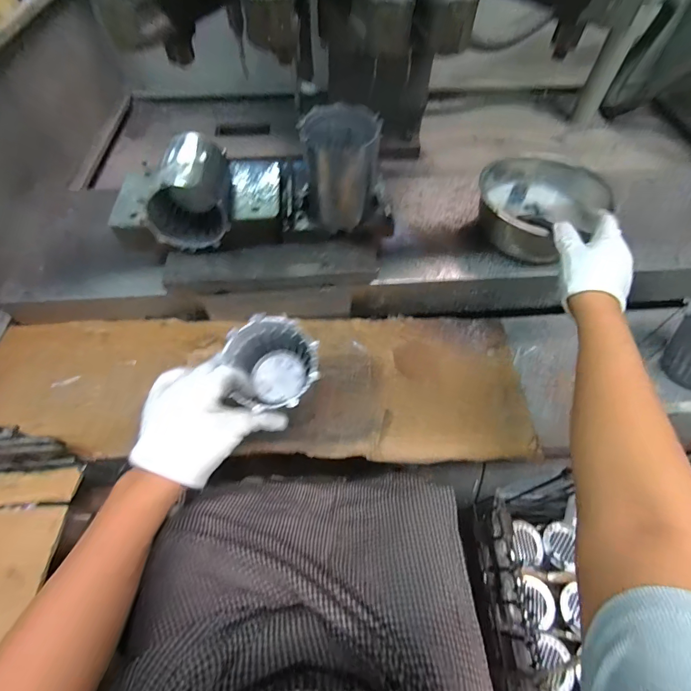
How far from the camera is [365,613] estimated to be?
18.29 inches

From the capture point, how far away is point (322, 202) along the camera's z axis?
0.492 m

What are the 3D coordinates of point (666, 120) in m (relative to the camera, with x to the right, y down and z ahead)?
(0.891, -0.626, 1.036)

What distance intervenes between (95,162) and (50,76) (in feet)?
0.568

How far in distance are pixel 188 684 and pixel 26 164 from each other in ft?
2.816

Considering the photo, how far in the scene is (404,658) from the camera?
0.418 meters

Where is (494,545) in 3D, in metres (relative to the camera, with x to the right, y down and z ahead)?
(0.295, 0.397, 0.741)

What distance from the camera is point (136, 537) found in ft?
1.001

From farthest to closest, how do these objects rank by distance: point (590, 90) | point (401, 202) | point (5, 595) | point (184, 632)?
point (590, 90)
point (401, 202)
point (184, 632)
point (5, 595)

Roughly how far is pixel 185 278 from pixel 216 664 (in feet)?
1.457

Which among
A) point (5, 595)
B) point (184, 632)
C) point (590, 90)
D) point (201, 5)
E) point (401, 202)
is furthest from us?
point (590, 90)

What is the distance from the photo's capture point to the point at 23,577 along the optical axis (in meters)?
0.391

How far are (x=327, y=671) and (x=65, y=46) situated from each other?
1.172 m

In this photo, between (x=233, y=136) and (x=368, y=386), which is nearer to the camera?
(x=368, y=386)

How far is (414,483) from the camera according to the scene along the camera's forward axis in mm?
665

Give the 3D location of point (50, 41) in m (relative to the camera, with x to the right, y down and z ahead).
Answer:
(-0.586, -0.602, 0.739)

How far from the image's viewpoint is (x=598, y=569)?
0.265 metres

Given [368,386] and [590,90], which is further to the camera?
[590,90]

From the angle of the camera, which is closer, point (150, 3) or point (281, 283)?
point (150, 3)

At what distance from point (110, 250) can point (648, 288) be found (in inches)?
32.94

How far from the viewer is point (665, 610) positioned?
20.8 centimetres

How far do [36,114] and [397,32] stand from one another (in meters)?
0.840

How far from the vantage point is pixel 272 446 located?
0.461 m
